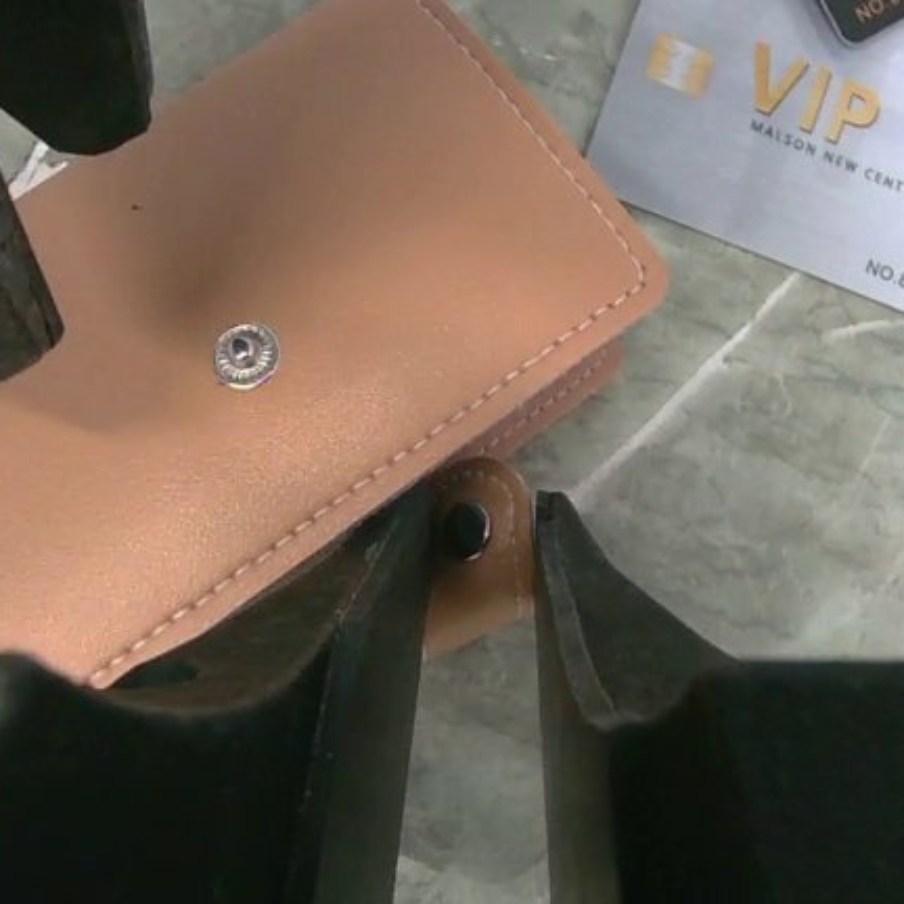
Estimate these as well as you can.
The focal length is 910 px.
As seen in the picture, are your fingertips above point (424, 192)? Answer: no
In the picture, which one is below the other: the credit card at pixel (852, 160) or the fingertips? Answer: the fingertips
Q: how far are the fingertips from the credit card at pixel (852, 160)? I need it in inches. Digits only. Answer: 3.8
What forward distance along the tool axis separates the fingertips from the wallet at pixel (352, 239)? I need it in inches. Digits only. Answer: 0.6
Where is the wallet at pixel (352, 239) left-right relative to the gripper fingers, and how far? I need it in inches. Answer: 0.6 to the left
